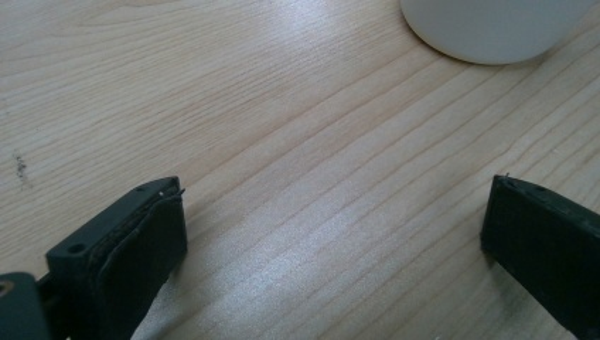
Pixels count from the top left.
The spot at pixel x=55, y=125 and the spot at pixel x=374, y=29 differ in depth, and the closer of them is the spot at pixel x=55, y=125.
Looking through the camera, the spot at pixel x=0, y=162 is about 4 inches away.
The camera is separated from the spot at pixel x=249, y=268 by 4 inches.
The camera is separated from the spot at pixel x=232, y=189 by 4 inches.
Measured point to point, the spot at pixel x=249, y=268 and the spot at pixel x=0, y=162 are 4 inches apart.
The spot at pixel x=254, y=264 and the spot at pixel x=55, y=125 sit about 4 inches from each other.
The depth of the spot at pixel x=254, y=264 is 4 inches.
